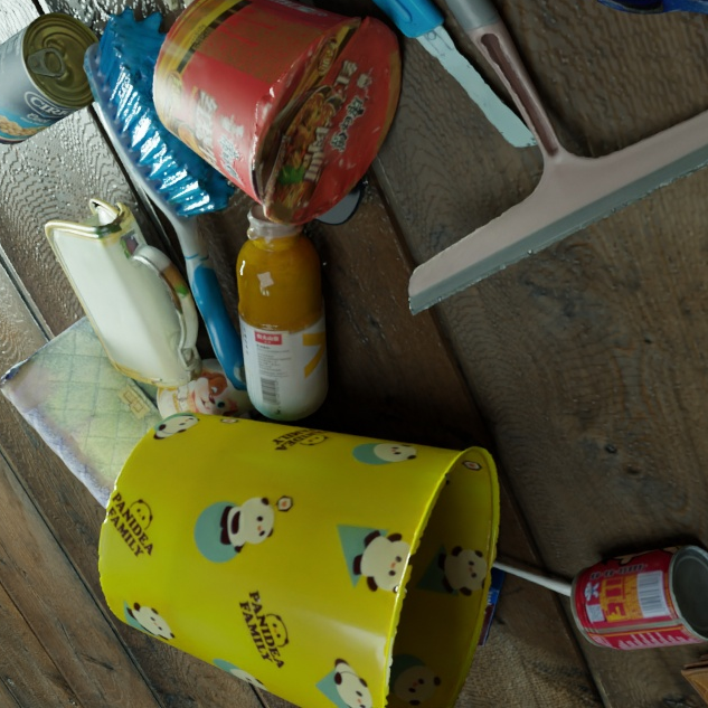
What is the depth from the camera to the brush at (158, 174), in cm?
80.6
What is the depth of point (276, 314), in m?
0.772
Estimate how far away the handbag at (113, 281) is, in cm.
87.3
